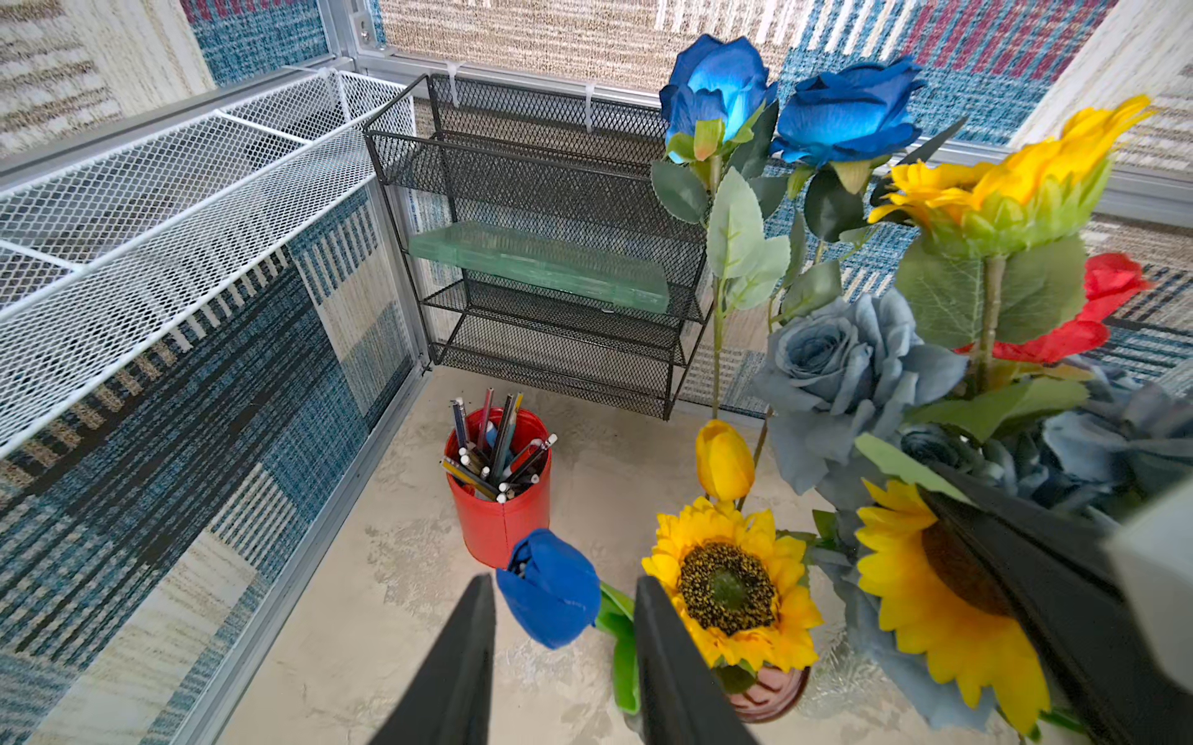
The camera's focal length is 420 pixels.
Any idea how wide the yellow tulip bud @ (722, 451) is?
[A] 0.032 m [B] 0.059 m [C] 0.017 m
[A]
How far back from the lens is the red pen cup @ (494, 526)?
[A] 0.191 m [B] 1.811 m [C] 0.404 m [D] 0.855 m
[C]
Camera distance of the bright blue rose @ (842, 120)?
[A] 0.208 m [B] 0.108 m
[A]
